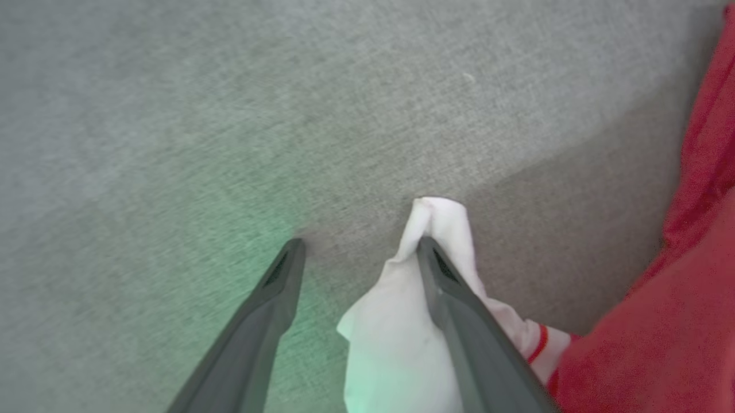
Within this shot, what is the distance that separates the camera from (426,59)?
0.104 metres

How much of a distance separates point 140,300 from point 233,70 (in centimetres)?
9.4

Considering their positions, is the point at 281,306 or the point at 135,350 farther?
the point at 135,350

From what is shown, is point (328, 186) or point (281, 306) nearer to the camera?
point (281, 306)

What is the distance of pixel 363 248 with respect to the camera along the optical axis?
0.359 ft

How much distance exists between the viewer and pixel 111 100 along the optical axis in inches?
3.88

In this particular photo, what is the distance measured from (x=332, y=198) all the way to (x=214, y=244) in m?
0.049

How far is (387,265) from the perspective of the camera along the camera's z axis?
0.108 metres

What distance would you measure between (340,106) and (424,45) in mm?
39

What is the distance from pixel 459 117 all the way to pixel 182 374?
0.148 metres

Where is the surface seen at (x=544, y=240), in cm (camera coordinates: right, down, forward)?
(7.3, 1.8, 11.3)

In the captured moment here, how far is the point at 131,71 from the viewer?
3.85 inches

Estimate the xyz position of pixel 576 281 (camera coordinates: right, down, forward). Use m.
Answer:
(0.088, 0.036, 0.114)

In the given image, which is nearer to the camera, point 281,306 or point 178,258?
point 281,306

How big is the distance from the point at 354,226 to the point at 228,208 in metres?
0.048

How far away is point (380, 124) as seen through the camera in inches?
4.16

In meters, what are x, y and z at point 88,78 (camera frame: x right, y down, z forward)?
(-0.103, -0.044, 0.098)

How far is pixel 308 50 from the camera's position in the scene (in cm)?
10.2

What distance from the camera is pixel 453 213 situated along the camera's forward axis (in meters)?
0.107

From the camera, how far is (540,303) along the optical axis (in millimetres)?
115

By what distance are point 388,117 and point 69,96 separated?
0.395 feet
